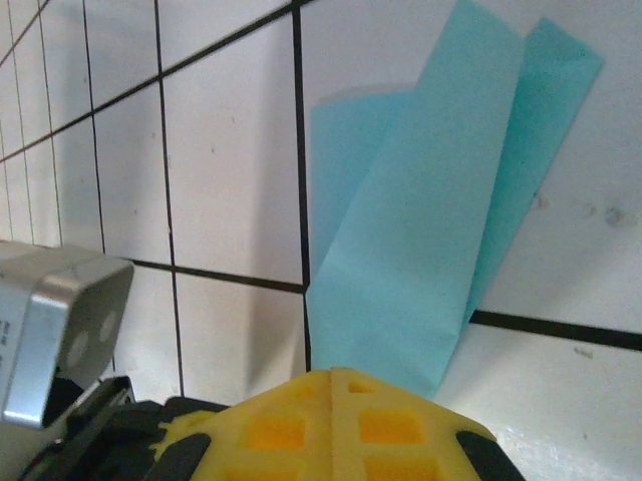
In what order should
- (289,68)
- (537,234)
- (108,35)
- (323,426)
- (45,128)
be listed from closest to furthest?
(323,426)
(537,234)
(289,68)
(108,35)
(45,128)

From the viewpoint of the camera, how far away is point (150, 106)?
0.695 feet

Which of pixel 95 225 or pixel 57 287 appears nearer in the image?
pixel 57 287

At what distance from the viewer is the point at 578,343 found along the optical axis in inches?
3.47

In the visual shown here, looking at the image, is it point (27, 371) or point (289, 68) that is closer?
point (27, 371)

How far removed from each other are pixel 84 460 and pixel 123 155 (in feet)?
0.578

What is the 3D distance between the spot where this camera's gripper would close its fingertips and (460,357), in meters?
0.039

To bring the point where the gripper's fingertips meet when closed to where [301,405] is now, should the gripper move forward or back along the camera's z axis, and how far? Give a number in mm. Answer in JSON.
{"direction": "back", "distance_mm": 20}

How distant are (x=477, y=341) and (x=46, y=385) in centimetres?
11.8

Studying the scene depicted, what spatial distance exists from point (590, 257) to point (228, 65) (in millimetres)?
147

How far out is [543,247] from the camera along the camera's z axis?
9.1 centimetres

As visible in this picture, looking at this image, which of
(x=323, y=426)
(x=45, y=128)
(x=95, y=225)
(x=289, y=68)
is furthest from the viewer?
(x=45, y=128)

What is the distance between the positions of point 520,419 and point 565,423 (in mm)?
10

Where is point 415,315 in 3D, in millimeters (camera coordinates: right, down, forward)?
(27, 20, 114)

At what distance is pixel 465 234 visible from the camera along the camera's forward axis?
10.3cm

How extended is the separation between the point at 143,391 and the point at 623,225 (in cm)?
26.5

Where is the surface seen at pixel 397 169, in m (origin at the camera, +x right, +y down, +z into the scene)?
(0.022, -0.022, 0.115)

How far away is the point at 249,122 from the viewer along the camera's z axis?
158mm

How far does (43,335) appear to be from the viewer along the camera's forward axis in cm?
10.5

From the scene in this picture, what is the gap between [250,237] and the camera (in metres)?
0.164

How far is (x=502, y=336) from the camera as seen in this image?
0.099 metres

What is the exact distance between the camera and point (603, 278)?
0.275ft

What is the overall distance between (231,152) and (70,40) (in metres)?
0.216

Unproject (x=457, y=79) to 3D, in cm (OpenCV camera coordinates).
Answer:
(3.5, -4.2, 10.1)

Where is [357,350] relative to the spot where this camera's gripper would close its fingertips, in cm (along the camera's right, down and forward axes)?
(1.0, 0.0, 3.7)

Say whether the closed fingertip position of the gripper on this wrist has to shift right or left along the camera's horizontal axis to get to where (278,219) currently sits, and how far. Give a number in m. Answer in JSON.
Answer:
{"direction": "left", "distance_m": 0.018}

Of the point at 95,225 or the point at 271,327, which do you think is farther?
the point at 95,225
